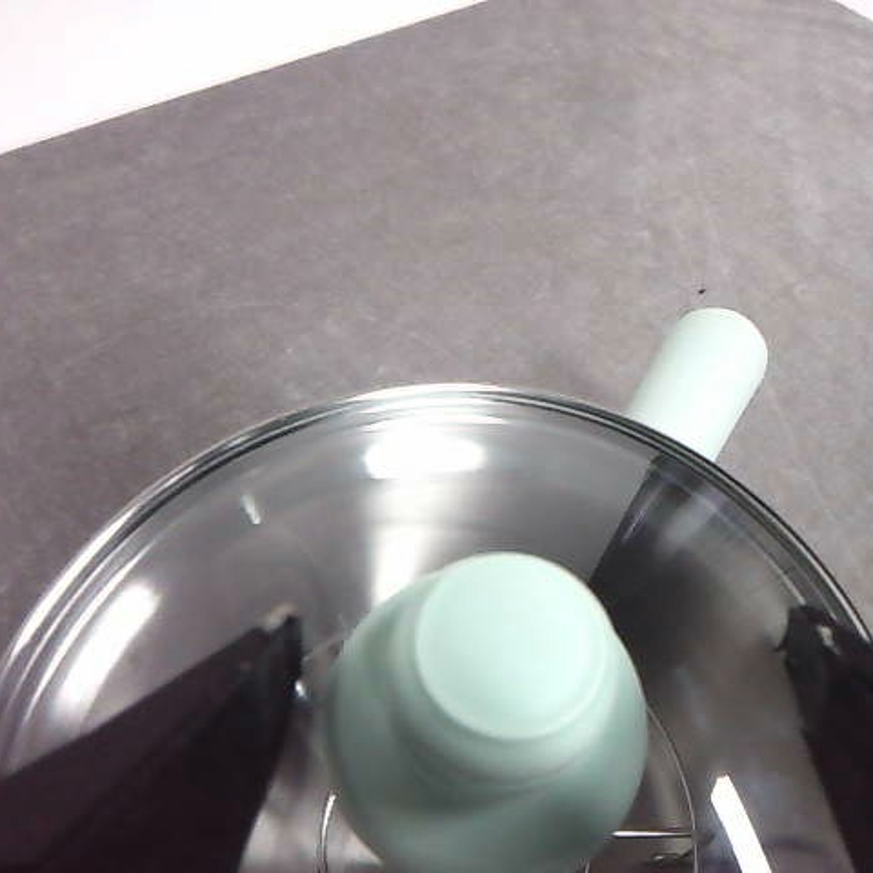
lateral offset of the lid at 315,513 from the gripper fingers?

Close to 1.9 inches to the left.

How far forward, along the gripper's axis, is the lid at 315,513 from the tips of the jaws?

It's 2.0 inches.

